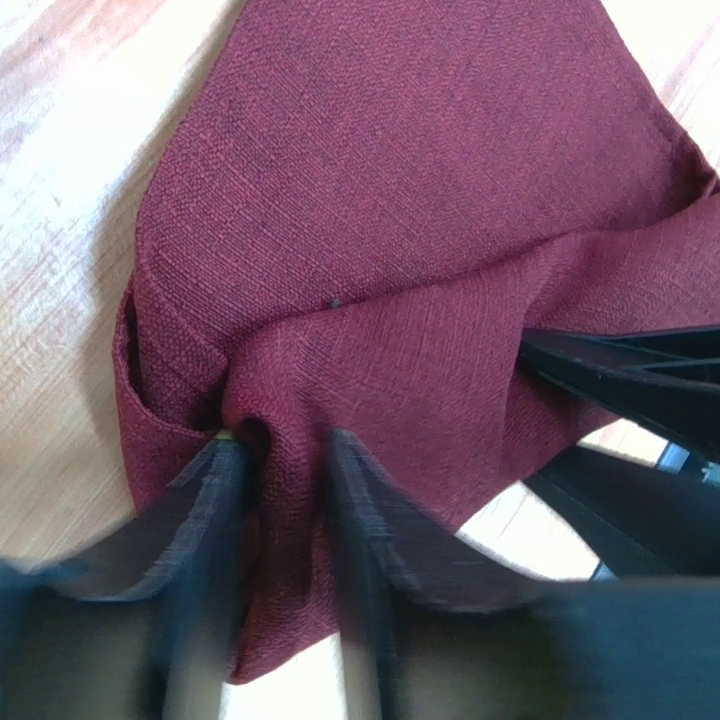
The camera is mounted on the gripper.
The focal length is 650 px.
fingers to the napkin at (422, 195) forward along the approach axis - 71 millimeters.
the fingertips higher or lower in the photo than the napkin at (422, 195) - Lower.
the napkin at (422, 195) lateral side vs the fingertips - Right.
